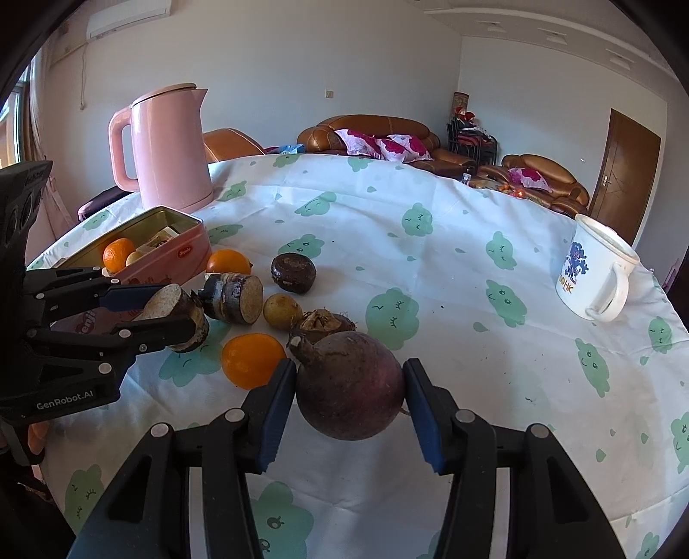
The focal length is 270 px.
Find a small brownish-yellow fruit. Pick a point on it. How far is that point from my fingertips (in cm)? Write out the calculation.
Where the fingertips would meet: pixel (349, 368), depth ≈ 12.9 cm
Small brownish-yellow fruit: pixel (283, 311), depth ≈ 17.9 cm
Ahead = object depth - fingertip depth = 17.9 - 12.9 = 5.0 cm
Right of the fingertips ≈ -4.5 cm
Down from the fingertips ≈ -2.6 cm
Straight-line distance = sqrt(ahead^2 + right^2 + down^2) = sqrt(5.0^2 + (-4.5)^2 + (-2.6)^2) = 7.2 cm
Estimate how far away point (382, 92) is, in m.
2.57
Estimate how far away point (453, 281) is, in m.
0.24
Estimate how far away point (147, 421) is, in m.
0.12
